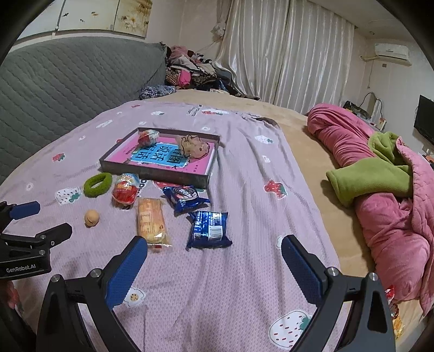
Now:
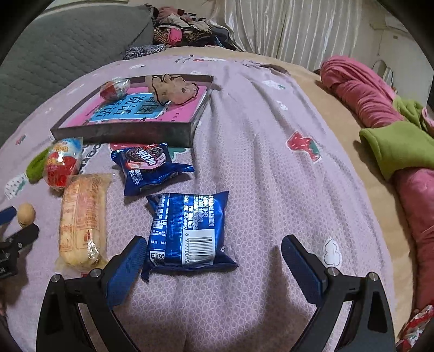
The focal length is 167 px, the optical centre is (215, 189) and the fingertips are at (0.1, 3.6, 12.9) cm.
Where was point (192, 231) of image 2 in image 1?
[212, 226]
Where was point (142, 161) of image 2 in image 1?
[184, 195]
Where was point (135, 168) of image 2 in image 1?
[181, 198]
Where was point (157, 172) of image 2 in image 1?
[192, 202]
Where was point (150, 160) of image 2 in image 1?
[188, 195]
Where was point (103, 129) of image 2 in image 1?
[146, 170]
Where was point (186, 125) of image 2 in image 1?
[205, 176]
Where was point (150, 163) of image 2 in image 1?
[189, 197]
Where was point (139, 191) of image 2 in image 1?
[182, 210]
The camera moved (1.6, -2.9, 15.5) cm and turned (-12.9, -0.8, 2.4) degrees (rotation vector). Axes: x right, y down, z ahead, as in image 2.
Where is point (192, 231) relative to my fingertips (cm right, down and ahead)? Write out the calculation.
In image 1: (212, 226)
Lens distortion: small
With the camera's turn undone = (212, 226) rotated by (12.9, 0.8, -2.4) degrees = (215, 188)
Shift in y = 188 - 231 = -43 px
Pixels from centre = 188 - 189 = -1 px
Depth = (focal length · move down - pixels from centre · move ahead) / shift = (167 · (-2.9) - (-1) · 15.5) / (-43) = (-484.3 - (-15.5)) / (-43) = -468.8 / (-43) = 10.9 cm
Right of the camera = (x - centre x) · depth / focal length = (192 - 215) · 10.9 / 167 = -1.5 cm
Down from the camera = (y - centre y) · depth / focal length = (231 - 189) · 10.9 / 167 = 2.7 cm
Offset = (right, down, depth) - fingertips = (-1.5, 2.7, 10.9) - (0.1, 3.6, 12.9) = (-1.6, -0.9, -2.0) cm
Between the fingers? maybe
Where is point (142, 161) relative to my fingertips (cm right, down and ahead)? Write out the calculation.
In image 1: (184, 195)
Lens distortion: too large to triangulate
Depth by eye ≈ 14.9 cm
Right of the camera ≈ -7.1 cm
Down from the camera ≈ -2.7 cm
Offset = (right, down, depth) - fingertips = (-7.1, -2.7, 14.9) - (0.1, 3.6, 12.9) = (-7.2, -6.3, 2.0) cm
Between the fingers? no
